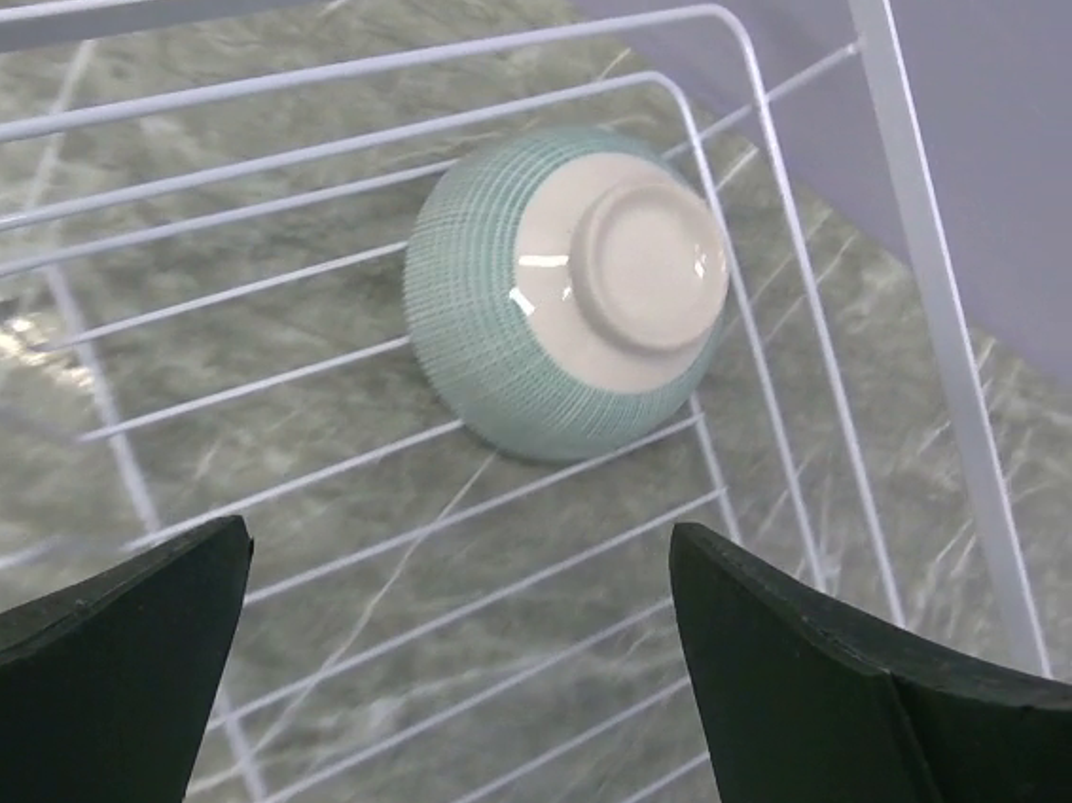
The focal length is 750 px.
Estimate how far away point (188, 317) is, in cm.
24.0
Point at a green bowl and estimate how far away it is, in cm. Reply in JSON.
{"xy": [480, 355], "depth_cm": 22.0}
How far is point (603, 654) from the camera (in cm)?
29.2
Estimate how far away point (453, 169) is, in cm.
23.3
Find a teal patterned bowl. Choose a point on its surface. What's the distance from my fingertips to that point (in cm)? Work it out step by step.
Where the fingertips would meet: pixel (453, 537), depth ≈ 14.9 cm
Teal patterned bowl: pixel (565, 277), depth ≈ 20.9 cm
Ahead = object depth - fingertip depth = 20.9 - 14.9 = 6.0 cm
Right of the fingertips ≈ 2.9 cm
Down from the fingertips ≈ -6.5 cm
Straight-line distance = √(ahead² + right² + down²) = √(6.0² + 2.9² + (-6.5)²) = 9.3 cm
